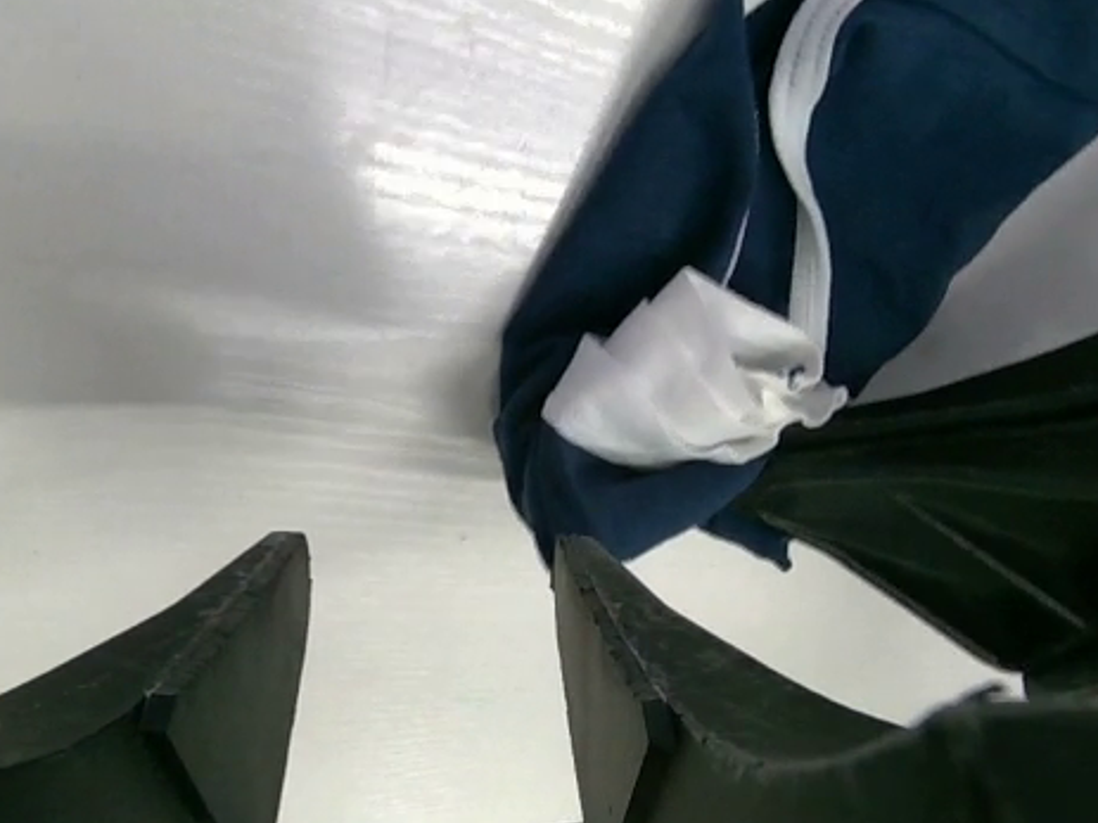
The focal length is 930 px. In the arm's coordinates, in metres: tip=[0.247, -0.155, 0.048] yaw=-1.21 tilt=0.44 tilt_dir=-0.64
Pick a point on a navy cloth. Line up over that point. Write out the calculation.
Navy cloth: at (1006, 43)
Going straight down, the gripper lands at: (358, 413)
Offset right in the picture ≈ 0.125 m
Offset up in the picture ≈ 0.060 m
Picture right, in the arm's axes = (cos(yaw), sin(yaw)) = (cos(-1.21), sin(-1.21)) = (0.353, -0.936)
Picture up, in the arm's axes = (-sin(yaw), cos(yaw)) = (0.936, 0.353)
Move = offset right × picture right + offset up × picture up = 0.125 × (0.353, -0.936) + 0.060 × (0.936, 0.353) = (0.100, -0.096) m
New position = tip + move = (0.247, -0.155) + (0.100, -0.096) = (0.347, -0.251) m
Length of the move = √(0.100² + (-0.096)²) = 0.139 m
Already lined up (within 0.02 m)? 0.139 ≥ 0.02, so no
